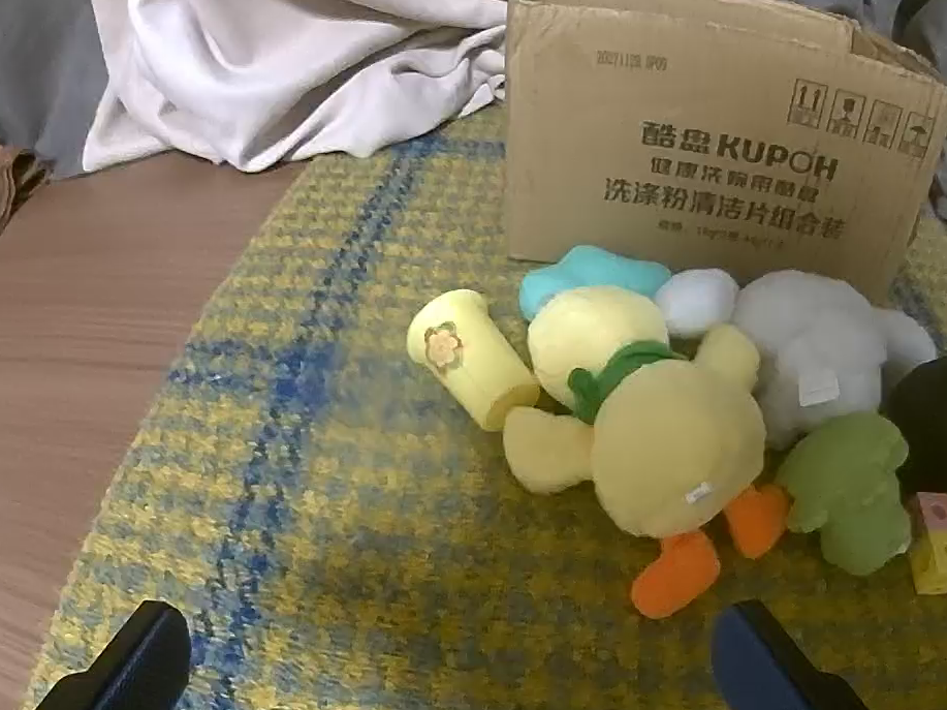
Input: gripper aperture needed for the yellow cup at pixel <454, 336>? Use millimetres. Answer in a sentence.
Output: In reality, the yellow cup at pixel <454, 336> is 32 millimetres wide.
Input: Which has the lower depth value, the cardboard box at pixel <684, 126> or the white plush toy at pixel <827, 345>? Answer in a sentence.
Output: Between the white plush toy at pixel <827, 345> and the cardboard box at pixel <684, 126>, the nearer to the camera turns out to be the white plush toy.
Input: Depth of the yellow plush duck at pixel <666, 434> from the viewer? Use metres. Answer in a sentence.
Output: The camera is separated from the yellow plush duck at pixel <666, 434> by 0.20 metres.
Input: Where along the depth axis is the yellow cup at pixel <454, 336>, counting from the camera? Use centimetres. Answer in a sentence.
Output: The yellow cup at pixel <454, 336> is at a depth of 27 centimetres.
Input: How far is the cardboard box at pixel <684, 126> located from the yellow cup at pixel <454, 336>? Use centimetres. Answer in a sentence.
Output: distance from the cardboard box at pixel <684, 126> to the yellow cup at pixel <454, 336> is roughly 15 centimetres
